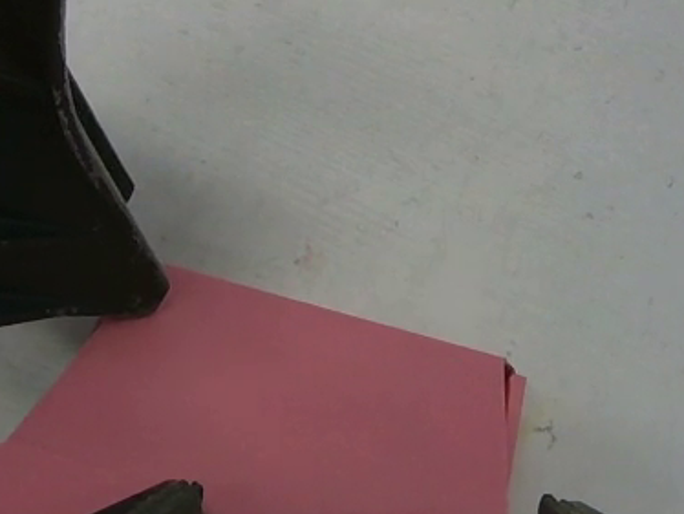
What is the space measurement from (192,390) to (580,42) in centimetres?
20.5

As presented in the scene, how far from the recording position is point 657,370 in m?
0.242

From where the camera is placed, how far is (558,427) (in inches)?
9.18

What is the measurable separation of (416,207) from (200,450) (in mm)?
116

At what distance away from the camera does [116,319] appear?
21.4 centimetres

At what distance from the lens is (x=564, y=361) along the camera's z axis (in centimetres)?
24.0

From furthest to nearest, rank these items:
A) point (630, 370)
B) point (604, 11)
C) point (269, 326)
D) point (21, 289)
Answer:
point (604, 11)
point (630, 370)
point (269, 326)
point (21, 289)

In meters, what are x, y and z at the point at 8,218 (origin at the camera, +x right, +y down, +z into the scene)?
(-0.073, -0.009, 0.160)

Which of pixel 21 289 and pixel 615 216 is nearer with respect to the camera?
pixel 21 289

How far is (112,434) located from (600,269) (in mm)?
169

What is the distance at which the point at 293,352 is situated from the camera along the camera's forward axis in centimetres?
21.3

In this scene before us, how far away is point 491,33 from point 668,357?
14.0 cm

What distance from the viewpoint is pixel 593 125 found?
0.273 metres

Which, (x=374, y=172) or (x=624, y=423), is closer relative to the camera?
(x=624, y=423)

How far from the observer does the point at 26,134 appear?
147mm

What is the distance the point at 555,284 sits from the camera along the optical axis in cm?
24.9

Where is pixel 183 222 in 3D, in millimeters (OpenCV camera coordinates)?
(-54, -12, 247)

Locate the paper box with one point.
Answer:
(299, 463)
